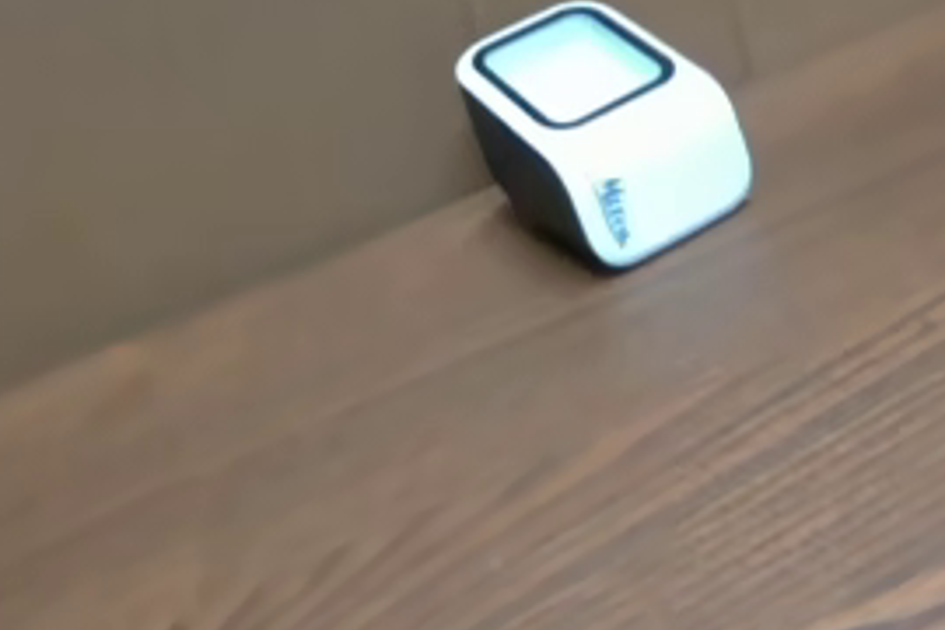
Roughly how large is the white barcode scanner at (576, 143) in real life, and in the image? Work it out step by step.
Real span ≈ 11.2 cm
Opposite edges: (497, 183), (709, 77)
Span in pixels = sqrt((709 - 497)^2 + (183 - 77)^2) = 237 px
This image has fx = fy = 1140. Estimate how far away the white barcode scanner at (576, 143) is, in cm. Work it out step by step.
Distance from the camera = focal length * real span / span in pixels = 1140 * 11.2 / 237 = 53.9 cm
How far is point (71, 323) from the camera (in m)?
0.634
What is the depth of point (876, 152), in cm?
53.0
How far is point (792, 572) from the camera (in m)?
0.329
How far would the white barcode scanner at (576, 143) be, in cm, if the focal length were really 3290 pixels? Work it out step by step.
Distance from the camera = focal length * real span / span in pixels = 3290 * 11.2 / 237 = 155.5 cm
